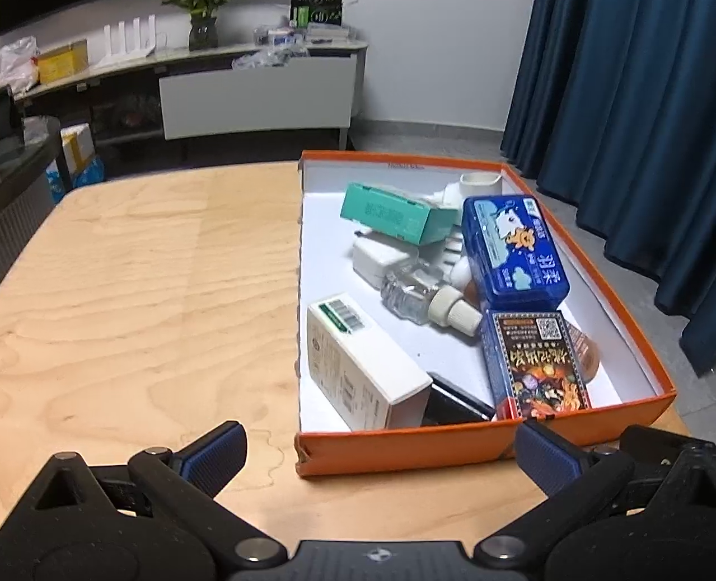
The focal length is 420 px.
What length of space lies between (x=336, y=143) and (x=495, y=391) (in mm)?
1486

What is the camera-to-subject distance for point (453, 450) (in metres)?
0.196

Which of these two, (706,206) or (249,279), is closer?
(249,279)

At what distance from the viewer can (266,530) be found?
0.588ft

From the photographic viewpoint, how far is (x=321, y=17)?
1.311m

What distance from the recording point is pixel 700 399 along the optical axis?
0.715 metres

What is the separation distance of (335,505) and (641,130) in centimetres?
131.4

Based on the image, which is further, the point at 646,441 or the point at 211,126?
the point at 211,126

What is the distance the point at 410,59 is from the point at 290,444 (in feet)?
5.609

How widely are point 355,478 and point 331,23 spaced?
1579 millimetres

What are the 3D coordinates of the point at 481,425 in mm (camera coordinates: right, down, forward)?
(57, 63, 181)

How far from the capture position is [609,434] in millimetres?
212

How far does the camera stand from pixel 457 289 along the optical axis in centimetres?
30.0

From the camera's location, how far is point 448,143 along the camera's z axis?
5.711 ft

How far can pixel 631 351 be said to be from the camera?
24.4cm

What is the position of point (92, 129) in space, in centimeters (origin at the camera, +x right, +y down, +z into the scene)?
(-94.3, -59.4, 118.4)

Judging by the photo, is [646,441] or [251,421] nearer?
[646,441]
